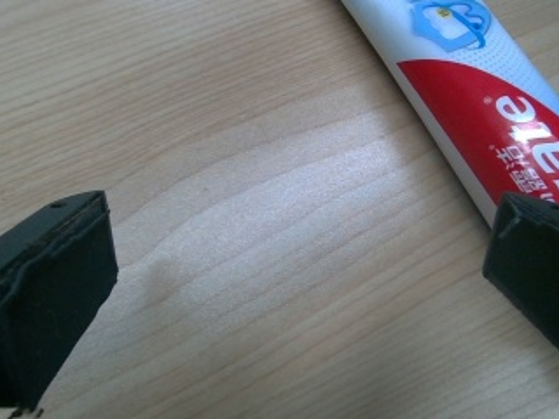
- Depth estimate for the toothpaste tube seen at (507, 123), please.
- 0.117 m
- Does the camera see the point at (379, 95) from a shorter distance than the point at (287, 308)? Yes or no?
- No
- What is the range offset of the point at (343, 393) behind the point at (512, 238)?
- 0.046 m
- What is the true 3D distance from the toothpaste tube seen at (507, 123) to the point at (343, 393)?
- 0.099 m
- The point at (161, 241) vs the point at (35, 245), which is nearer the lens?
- The point at (35, 245)
